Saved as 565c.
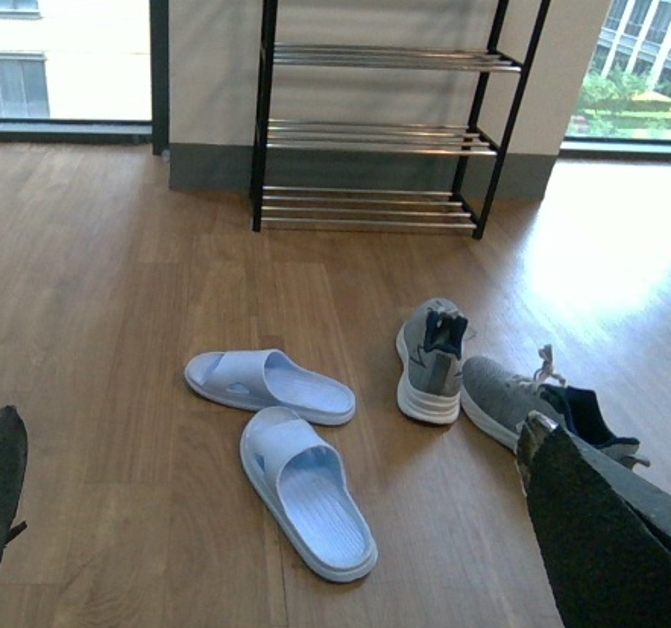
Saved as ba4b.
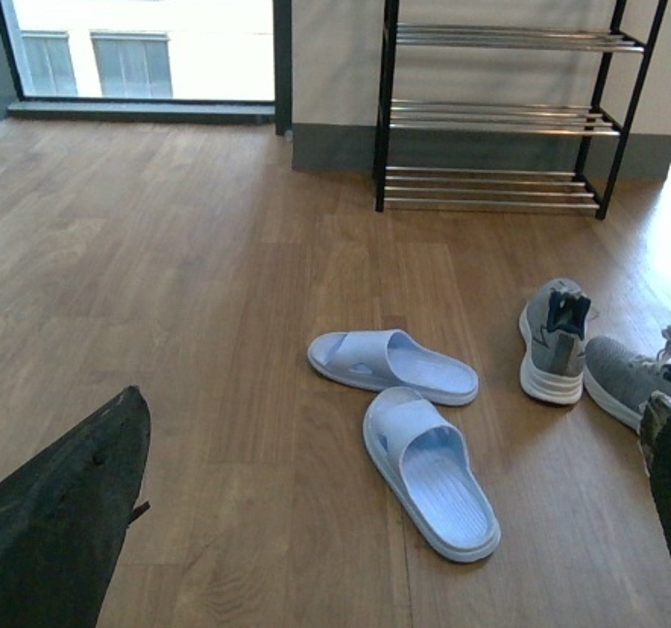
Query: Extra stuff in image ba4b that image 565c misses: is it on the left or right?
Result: Left.
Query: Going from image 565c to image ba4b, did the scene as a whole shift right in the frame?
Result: Yes.
